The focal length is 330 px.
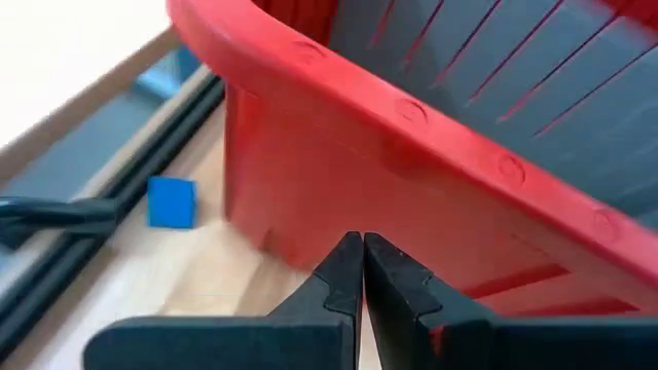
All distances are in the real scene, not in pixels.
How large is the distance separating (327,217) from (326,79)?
0.094m

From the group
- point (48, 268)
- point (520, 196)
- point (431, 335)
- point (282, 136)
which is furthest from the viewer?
point (48, 268)

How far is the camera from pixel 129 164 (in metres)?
0.263

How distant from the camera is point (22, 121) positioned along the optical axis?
22.5 cm

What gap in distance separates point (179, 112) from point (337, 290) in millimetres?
286

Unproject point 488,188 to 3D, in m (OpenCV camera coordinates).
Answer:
(0.044, 0.000, 0.092)

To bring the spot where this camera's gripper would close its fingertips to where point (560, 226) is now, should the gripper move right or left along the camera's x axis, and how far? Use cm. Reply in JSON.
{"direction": "right", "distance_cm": 5.4}

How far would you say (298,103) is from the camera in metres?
0.097

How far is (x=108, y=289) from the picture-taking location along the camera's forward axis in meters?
0.229

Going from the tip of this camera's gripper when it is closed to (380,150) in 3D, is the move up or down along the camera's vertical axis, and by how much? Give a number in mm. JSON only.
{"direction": "up", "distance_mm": 30}

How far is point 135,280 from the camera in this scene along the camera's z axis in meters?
0.236

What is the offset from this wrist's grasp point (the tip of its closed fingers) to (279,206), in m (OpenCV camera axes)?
(-0.041, -0.009, 0.084)

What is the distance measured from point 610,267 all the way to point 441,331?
8.1 centimetres

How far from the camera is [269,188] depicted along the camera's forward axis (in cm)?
18.2

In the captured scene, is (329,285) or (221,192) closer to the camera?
(329,285)

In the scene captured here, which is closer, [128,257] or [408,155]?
[408,155]

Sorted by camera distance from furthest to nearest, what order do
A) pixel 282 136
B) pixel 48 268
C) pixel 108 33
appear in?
pixel 108 33 > pixel 48 268 > pixel 282 136

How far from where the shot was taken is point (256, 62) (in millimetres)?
93

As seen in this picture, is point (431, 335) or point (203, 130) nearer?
point (431, 335)

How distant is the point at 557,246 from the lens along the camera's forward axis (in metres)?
0.098

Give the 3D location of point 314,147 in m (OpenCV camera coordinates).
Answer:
(-0.007, -0.016, 0.135)

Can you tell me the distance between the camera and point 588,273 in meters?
0.101

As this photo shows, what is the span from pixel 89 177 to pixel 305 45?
0.247m

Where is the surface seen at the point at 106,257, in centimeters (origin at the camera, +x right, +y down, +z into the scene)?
(-16.3, 5.0, 23.8)

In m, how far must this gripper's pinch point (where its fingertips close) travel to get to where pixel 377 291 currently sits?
0.028

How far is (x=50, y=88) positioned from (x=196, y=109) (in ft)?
0.342
